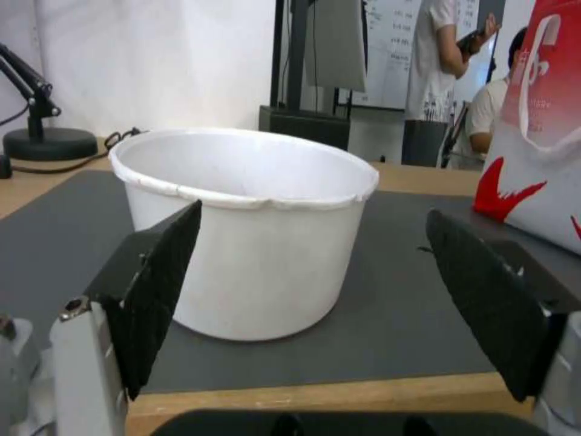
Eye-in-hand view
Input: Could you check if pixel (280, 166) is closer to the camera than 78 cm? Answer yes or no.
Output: Yes
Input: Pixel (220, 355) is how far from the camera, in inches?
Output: Roughly 8.5 in
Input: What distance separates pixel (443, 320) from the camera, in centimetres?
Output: Roughly 27.2 cm
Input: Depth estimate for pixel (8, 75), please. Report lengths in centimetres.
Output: Roughly 53.1 cm
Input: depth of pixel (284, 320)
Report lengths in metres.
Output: Roughly 0.224 m
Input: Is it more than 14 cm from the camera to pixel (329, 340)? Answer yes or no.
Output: Yes
